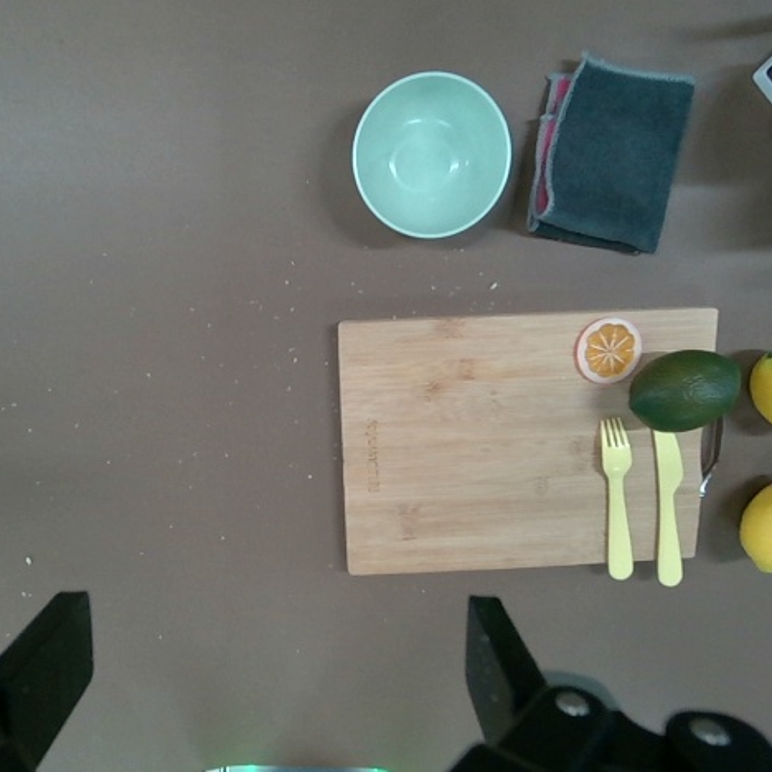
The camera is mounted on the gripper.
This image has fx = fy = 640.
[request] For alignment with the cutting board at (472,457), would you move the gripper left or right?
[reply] right
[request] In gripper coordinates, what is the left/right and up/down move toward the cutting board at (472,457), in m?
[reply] 0.145 right, 0.058 down
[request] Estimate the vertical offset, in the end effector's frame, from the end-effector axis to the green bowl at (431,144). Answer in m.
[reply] 0.206 up
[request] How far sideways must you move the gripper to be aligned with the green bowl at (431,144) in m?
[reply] 0.098 right
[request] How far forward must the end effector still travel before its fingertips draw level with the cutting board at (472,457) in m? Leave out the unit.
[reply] 0.404
